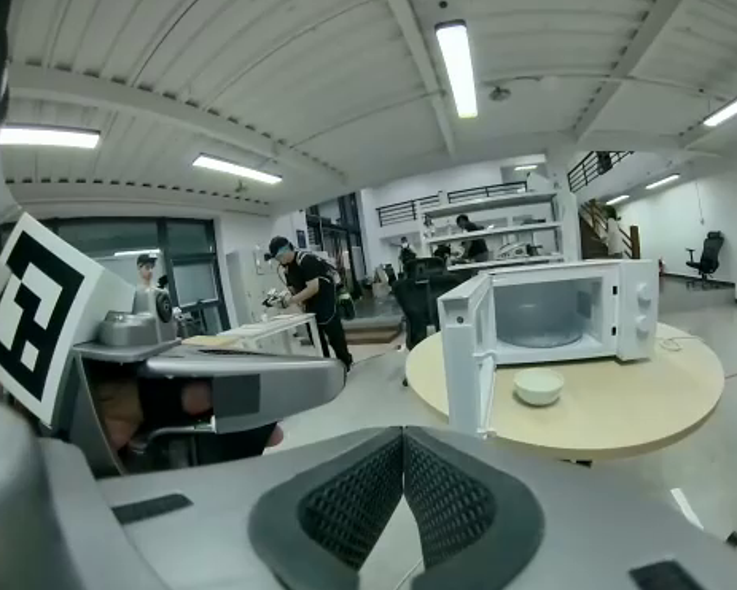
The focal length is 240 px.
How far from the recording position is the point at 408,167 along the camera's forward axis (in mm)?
3747

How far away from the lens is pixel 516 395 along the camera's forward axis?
0.44 meters

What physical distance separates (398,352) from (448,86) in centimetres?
305.4

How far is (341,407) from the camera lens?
1986mm

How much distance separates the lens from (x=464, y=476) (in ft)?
0.20

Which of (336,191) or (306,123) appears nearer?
(306,123)

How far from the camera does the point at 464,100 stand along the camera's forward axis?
5.862 feet

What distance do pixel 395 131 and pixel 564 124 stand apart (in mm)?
2464

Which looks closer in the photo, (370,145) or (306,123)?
(306,123)

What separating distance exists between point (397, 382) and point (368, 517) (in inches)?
91.55

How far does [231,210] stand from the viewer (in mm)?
4291

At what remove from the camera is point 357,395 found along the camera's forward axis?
7.102 ft

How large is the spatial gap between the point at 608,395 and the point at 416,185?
5.56 meters

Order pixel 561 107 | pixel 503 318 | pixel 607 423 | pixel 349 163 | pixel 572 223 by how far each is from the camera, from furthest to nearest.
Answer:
pixel 349 163 > pixel 572 223 > pixel 561 107 > pixel 503 318 > pixel 607 423

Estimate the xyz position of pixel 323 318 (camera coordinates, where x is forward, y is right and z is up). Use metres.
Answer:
(2.562, -0.475, -0.251)

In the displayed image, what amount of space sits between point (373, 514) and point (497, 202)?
11.905 ft

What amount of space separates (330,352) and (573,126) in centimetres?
464.5

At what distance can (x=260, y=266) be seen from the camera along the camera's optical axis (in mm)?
4378

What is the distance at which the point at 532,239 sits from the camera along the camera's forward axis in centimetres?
326.6

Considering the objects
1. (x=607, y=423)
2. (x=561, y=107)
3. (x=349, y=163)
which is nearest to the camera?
(x=607, y=423)

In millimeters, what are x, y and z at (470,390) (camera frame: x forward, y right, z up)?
(246, 114, -109)

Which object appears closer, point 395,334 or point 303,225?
point 395,334

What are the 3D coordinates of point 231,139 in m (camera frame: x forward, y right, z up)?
(2.216, -1.489, 1.644)
